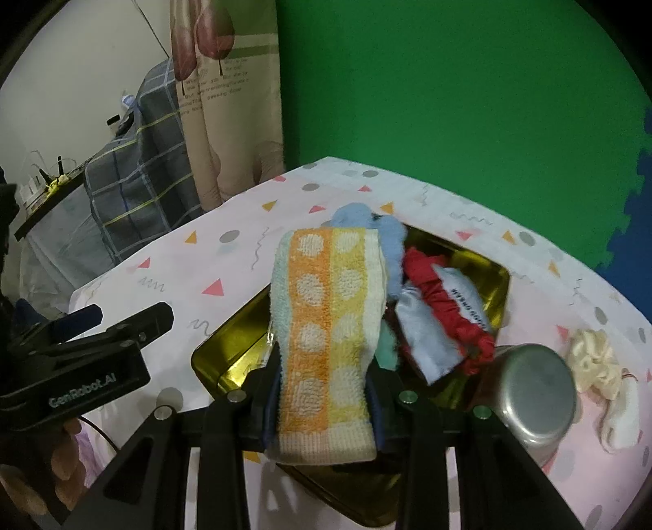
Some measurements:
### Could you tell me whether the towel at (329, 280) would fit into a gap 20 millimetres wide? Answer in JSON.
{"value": false}

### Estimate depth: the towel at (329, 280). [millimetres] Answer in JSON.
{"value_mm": 112}

